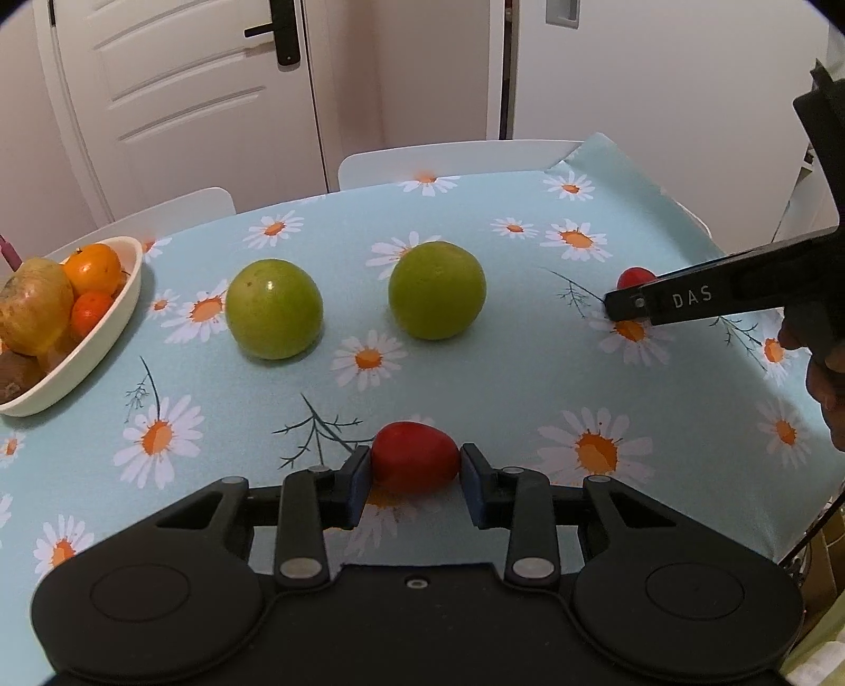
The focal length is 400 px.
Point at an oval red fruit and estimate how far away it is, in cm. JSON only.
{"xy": [415, 457], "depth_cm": 14.1}
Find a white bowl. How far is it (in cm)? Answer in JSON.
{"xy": [114, 327], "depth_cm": 21.0}
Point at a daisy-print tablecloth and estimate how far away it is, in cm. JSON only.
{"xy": [502, 380], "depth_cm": 20.2}
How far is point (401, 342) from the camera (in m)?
0.221
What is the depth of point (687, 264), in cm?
27.0
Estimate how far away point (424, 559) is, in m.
0.144
